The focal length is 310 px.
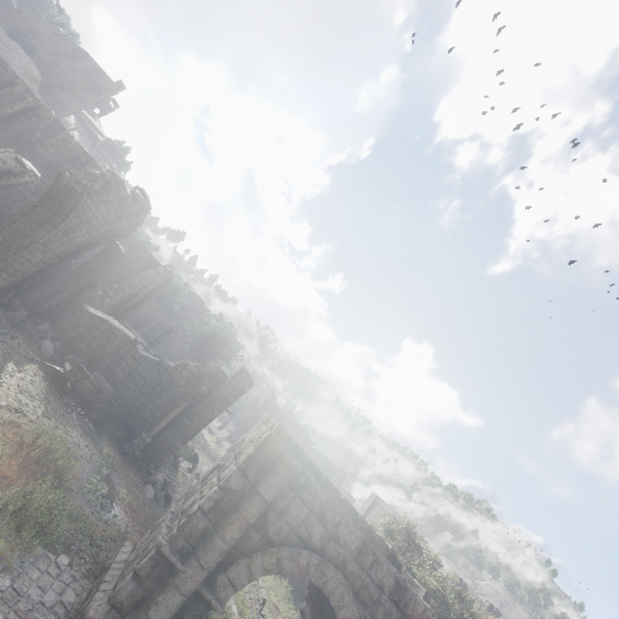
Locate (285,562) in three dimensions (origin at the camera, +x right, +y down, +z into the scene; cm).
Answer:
(-61, 650, 795)

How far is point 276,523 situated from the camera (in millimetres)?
8172

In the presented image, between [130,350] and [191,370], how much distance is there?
3.48 metres

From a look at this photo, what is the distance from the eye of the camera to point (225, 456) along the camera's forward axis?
33.4ft

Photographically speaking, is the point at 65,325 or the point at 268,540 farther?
the point at 65,325

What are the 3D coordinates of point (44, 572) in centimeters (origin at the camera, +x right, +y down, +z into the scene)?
(-616, 611, 721)

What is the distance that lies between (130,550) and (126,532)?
5.95 ft

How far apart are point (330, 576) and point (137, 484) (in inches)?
389

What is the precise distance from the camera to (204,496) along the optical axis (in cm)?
813

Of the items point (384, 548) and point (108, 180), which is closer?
point (384, 548)

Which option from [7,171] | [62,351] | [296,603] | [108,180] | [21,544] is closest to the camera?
[21,544]

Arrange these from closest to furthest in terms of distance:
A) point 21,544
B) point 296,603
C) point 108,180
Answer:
point 21,544 → point 108,180 → point 296,603

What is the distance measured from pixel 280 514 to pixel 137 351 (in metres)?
13.0

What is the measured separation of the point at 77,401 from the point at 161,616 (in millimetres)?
9952

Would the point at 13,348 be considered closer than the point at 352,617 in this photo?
No

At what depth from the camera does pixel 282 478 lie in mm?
8219

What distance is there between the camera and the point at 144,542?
8.69 m

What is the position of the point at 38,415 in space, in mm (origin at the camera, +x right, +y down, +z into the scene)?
(-9409, 3673, 10734)

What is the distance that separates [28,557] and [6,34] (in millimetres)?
59071

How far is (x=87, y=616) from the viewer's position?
6.56 metres

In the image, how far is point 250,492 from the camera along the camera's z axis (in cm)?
809

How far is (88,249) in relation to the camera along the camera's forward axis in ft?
44.5

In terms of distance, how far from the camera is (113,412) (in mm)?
14680
